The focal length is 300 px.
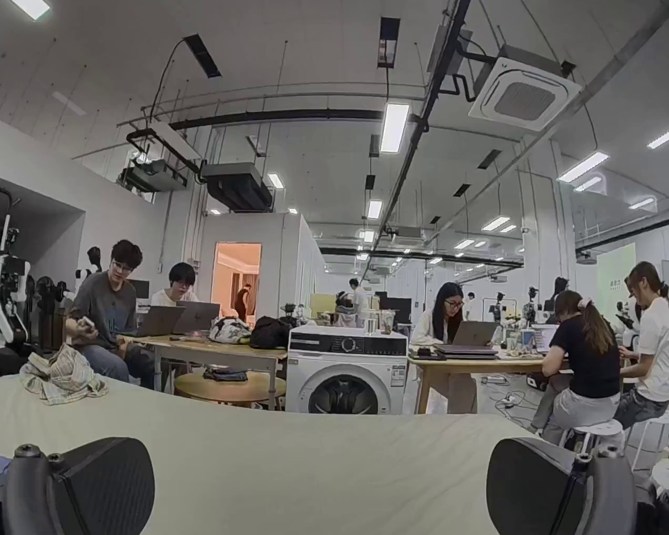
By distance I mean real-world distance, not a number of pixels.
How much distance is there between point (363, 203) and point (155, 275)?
597.9 cm

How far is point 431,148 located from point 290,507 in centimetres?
794.6

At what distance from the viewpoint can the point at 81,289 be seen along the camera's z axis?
1.422m

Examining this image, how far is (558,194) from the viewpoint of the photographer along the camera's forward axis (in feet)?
18.085

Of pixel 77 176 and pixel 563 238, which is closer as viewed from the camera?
pixel 77 176

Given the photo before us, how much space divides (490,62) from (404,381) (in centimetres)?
303.5

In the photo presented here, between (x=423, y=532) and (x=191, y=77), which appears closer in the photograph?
(x=423, y=532)

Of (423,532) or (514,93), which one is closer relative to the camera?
(423,532)

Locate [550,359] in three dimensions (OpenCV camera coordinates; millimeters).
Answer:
(1151, 454, 1264)

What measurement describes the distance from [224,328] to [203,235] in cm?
559.9

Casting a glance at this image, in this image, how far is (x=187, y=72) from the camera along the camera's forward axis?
4.555 metres

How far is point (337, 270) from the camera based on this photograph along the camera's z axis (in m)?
8.457

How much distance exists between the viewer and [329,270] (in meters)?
8.437

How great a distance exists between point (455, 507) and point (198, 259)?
6862 mm

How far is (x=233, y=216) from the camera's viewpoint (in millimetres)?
6598

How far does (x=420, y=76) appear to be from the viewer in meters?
4.702

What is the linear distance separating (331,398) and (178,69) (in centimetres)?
617.5

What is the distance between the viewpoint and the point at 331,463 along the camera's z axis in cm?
62.5

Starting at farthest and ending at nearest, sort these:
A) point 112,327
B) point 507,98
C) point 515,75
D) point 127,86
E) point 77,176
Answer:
point 127,86 → point 77,176 → point 507,98 → point 515,75 → point 112,327

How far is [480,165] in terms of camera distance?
7.397 metres

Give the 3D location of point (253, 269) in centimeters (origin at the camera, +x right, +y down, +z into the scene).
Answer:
(-184.0, 3.8, 662.3)

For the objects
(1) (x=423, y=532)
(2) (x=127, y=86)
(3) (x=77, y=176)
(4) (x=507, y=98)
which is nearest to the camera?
(1) (x=423, y=532)

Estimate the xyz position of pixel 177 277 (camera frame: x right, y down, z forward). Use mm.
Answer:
(-1213, 61, 2109)
